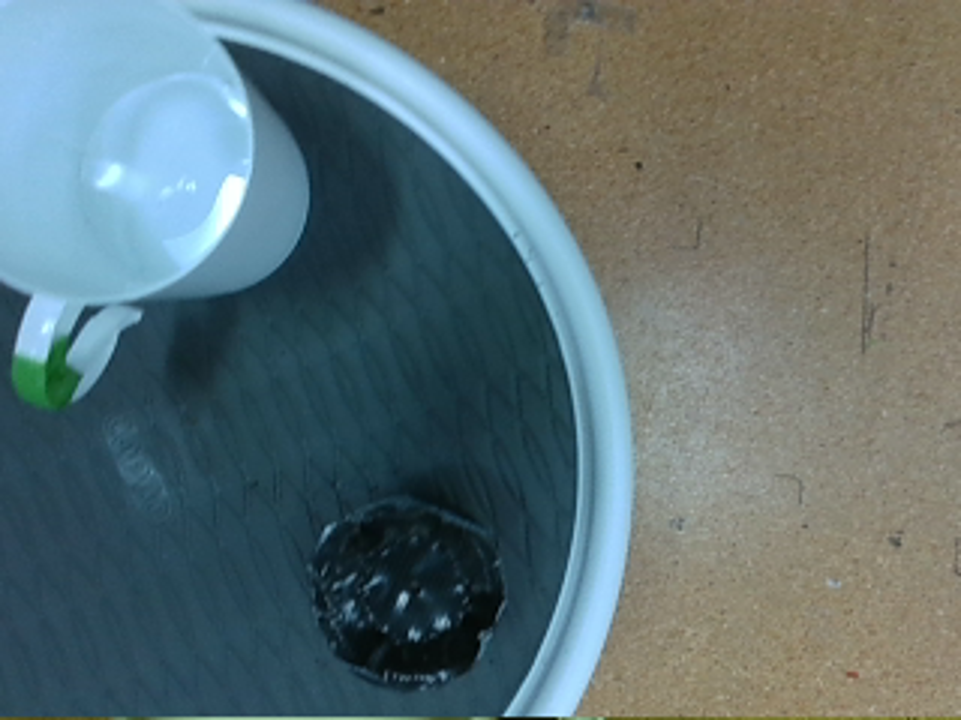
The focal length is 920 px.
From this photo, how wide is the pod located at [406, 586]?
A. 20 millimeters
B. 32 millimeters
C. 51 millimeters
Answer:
C
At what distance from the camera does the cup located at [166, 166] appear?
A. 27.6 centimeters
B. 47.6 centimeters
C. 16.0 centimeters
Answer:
A
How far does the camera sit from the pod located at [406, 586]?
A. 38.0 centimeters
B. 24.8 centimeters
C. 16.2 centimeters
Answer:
B
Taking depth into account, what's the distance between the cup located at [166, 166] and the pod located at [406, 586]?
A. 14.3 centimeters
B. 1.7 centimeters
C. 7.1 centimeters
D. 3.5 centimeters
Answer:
A
